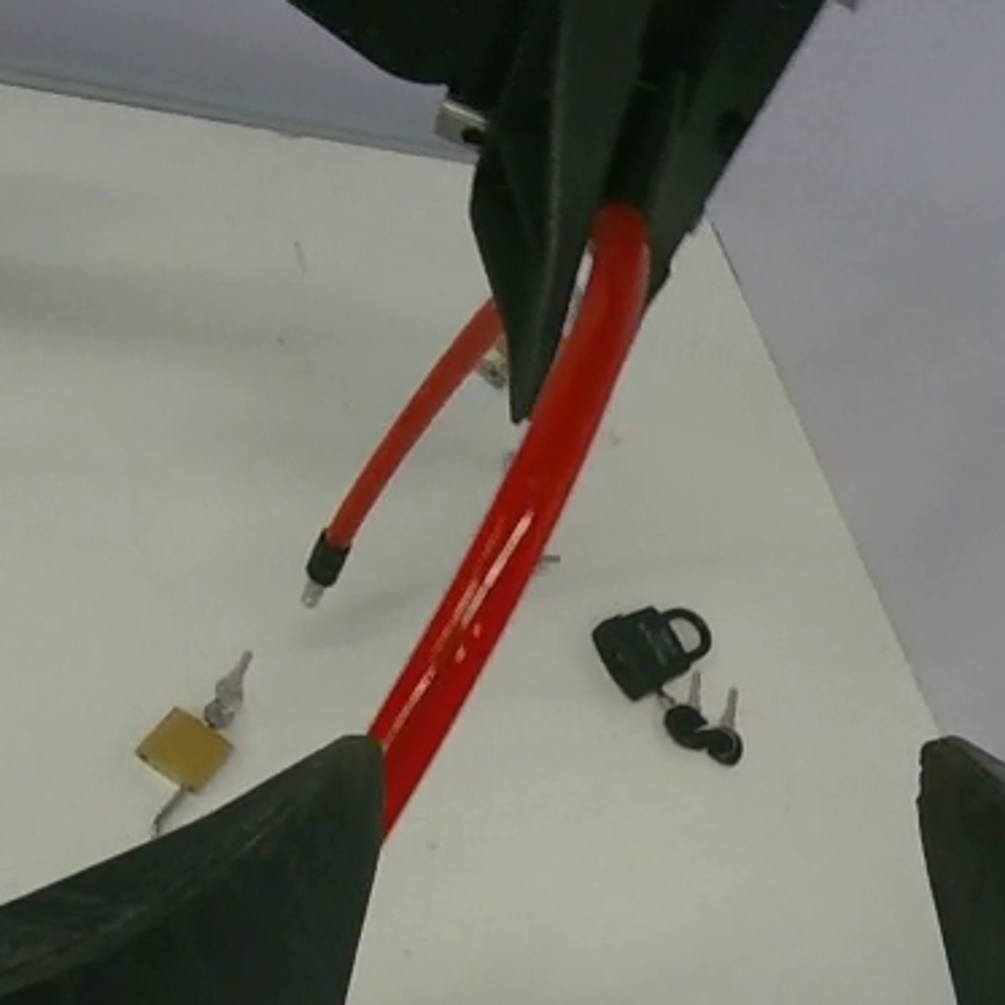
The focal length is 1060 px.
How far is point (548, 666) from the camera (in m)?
0.688
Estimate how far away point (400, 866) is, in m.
0.580
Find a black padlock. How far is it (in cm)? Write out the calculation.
Position in the image: (642, 647)
Edge pixels: (638, 610), (672, 680)
Apparent size = √((672 - 638)² + (680 - 610)²) = 78 px
Actual size ≈ 5.3 cm
Distance from the camera = focal length · actual size / apparent size = 1060 · 5.3 / 78 = 72.0 cm
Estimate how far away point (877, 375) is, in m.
0.858
